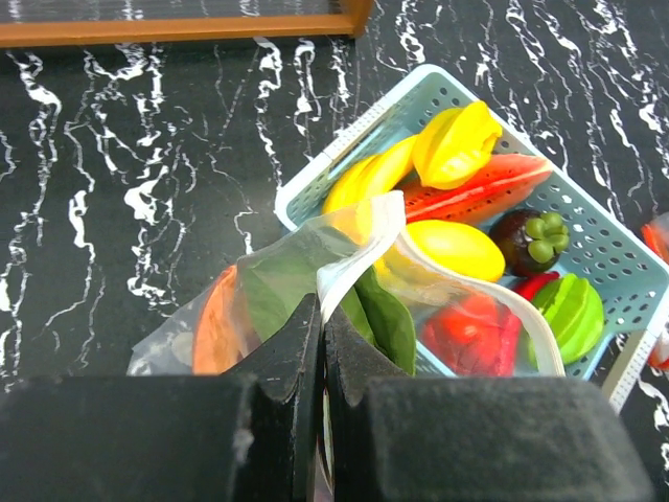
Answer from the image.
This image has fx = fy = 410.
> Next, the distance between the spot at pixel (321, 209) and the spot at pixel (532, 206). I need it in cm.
20.4
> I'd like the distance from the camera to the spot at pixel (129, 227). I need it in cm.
35.8
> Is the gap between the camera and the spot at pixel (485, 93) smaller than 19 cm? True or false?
False
